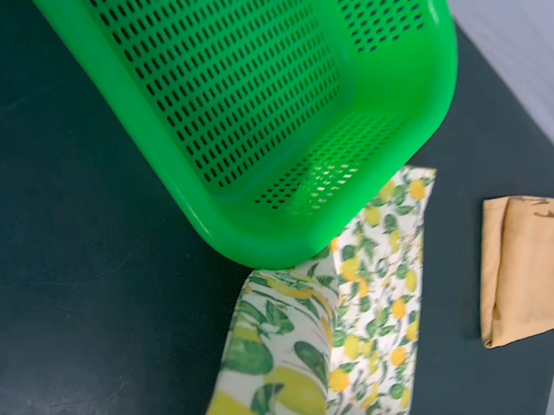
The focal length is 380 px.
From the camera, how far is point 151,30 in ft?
0.934

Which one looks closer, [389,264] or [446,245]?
[389,264]

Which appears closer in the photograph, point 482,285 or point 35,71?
point 35,71

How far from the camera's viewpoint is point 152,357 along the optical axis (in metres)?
0.286

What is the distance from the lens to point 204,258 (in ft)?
1.008

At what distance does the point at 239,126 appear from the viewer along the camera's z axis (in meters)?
0.316

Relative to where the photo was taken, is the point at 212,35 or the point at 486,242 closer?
the point at 212,35

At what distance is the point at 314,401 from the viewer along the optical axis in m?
0.085

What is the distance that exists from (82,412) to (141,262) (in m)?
0.104

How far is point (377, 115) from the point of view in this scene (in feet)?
1.084

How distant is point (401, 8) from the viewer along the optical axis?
0.322 m

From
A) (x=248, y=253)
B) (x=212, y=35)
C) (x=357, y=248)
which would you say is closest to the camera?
(x=248, y=253)

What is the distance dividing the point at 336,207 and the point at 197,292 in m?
0.131

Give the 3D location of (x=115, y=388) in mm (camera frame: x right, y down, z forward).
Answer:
(-116, 123, 273)

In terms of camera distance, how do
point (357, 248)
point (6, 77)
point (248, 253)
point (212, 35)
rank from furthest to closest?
point (357, 248) → point (212, 35) → point (6, 77) → point (248, 253)

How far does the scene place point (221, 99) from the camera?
309 mm

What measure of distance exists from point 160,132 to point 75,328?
149 millimetres

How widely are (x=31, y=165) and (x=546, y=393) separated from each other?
0.798m

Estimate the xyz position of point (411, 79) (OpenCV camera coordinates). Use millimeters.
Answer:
(117, -102, 330)

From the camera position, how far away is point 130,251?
28.1 cm

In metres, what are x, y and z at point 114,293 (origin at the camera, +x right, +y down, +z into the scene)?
(-0.114, 0.058, 0.275)

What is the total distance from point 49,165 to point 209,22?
14.8cm

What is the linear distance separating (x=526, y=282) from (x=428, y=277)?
0.608ft
